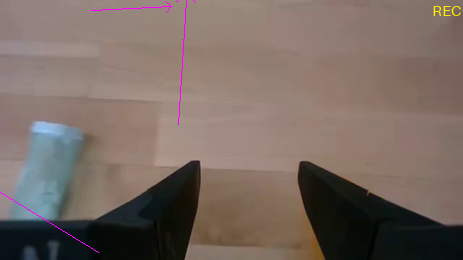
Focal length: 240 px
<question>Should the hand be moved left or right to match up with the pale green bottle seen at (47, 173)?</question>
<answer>Left for the pale green bottle seen at (47, 173).</answer>
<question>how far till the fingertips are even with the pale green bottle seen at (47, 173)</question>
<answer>Approximately 30 millimeters.</answer>
